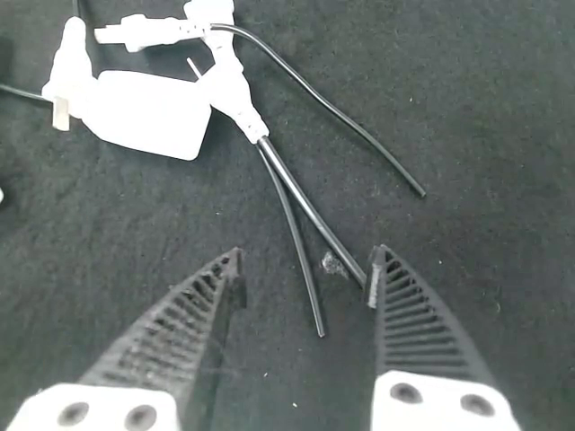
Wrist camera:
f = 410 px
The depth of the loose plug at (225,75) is 7.2 inches.
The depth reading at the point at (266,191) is 7.3 inches.
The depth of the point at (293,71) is 7.7 inches.
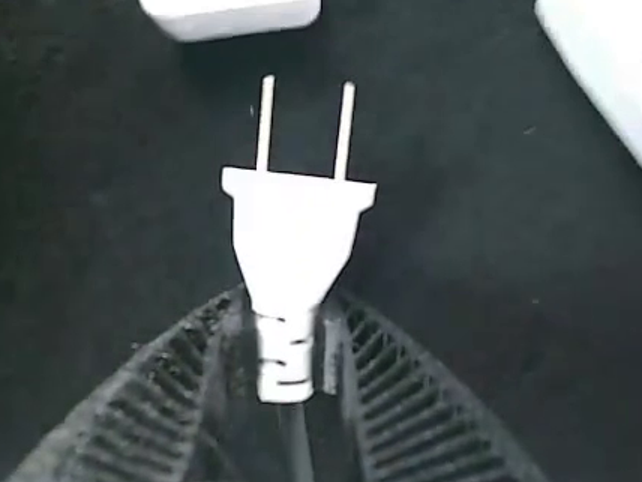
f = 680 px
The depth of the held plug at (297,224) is 4.1 inches.
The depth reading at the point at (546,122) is 5.2 inches.
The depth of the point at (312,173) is 5.3 inches.
